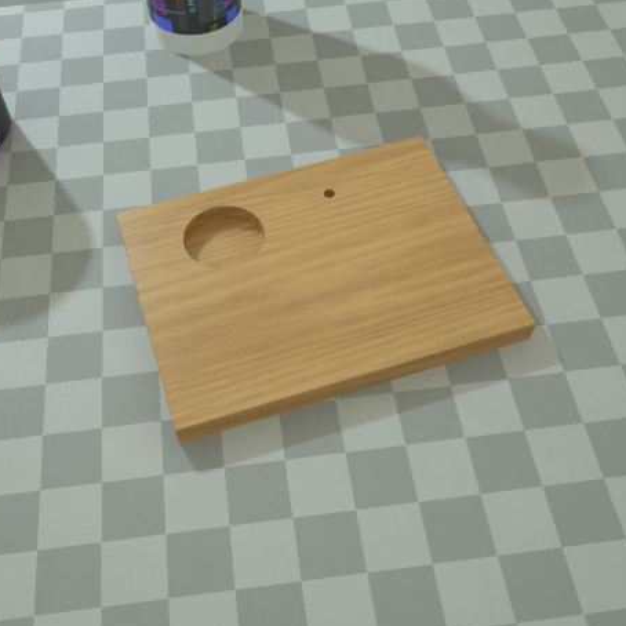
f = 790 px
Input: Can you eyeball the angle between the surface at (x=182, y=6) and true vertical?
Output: 0 degrees
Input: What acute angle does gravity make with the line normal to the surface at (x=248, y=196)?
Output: 0 degrees
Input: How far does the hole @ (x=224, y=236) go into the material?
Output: 1.0 centimeters
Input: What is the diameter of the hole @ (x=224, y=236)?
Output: 4.3 centimeters
